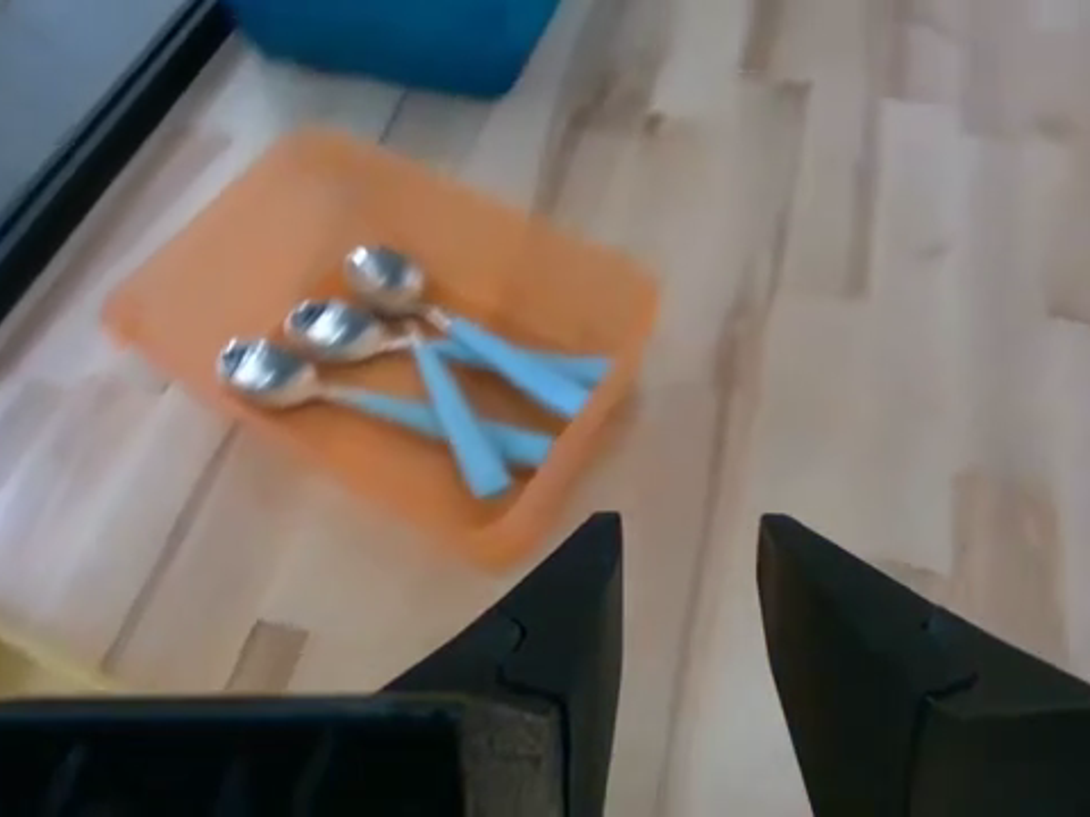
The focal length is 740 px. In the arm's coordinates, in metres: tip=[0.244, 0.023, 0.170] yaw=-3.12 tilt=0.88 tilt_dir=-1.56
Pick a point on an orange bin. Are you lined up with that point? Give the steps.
Orange bin: pixel (330, 196)
Where the gripper would land, going straight down: (649, 722)
Error right in the picture ~ -0.146 m
Error up in the picture ~ 0.220 m
Picture right, in the arm's axes = (cos(yaw), sin(yaw)) = (cos(-3.12), sin(-3.12)) = (-1.000, -0.022)
Picture up, in the arm's axes = (-sin(yaw), cos(yaw)) = (0.022, -1.000)
Move = error right * picture right + error up * picture up = -0.146 * (-1.000, -0.022) + 0.220 * (0.022, -1.000) = (0.151, -0.217) m
New position = tip + move = (0.244, 0.023) + (0.151, -0.217) = (0.395, -0.194) m
Length of the move = sqrt(0.151**2 + (-0.217)**2) = 0.264 m
Lined up (within 0.02 m)? 0.264 >= 0.02, so no
